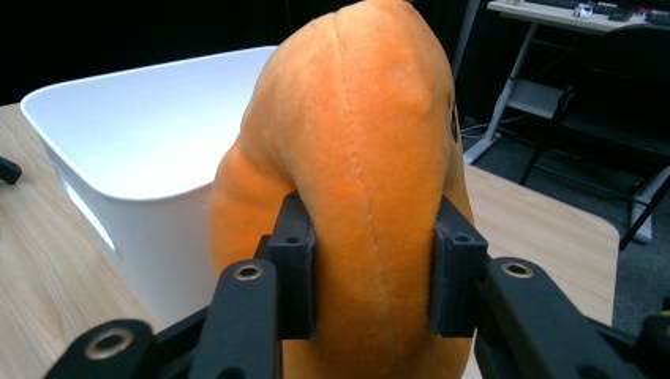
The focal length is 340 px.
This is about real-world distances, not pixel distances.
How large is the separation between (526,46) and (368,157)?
184.9cm

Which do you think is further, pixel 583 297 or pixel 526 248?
pixel 526 248

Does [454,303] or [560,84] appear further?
[560,84]

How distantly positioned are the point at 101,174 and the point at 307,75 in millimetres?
288

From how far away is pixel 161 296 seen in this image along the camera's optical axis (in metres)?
0.211

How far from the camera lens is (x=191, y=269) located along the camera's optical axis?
19.5cm

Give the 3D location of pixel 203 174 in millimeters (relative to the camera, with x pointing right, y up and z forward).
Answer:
(-145, 16, 378)

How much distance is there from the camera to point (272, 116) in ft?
0.275

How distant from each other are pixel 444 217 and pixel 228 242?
2.44 inches

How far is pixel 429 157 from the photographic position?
76 millimetres

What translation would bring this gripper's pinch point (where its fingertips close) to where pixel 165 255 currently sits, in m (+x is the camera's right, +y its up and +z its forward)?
(-0.100, -0.029, 0.072)

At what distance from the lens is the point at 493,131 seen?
1.832 meters

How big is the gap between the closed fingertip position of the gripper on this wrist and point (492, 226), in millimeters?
337

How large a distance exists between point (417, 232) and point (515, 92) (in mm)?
1946

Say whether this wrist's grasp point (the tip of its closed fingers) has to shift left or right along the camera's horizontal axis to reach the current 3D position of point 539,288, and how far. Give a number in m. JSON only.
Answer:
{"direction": "right", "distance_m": 0.028}

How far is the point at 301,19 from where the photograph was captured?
1582mm

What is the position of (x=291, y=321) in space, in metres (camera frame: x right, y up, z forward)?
(-0.009, -0.028, 0.073)

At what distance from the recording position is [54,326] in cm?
25.9

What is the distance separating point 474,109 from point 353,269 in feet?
7.152

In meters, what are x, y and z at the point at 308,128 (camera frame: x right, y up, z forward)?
(-0.006, 0.013, 0.076)

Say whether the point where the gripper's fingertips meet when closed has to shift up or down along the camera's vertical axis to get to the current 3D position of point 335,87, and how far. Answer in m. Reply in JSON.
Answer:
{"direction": "up", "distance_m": 0.029}

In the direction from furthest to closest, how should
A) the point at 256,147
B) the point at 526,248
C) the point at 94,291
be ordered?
the point at 526,248 → the point at 94,291 → the point at 256,147

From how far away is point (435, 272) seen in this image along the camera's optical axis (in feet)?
0.247

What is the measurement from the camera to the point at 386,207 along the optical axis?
0.074 m

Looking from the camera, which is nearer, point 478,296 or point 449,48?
point 478,296

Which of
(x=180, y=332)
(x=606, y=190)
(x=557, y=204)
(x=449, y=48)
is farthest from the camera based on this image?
(x=449, y=48)

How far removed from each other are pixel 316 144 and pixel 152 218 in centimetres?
12.7
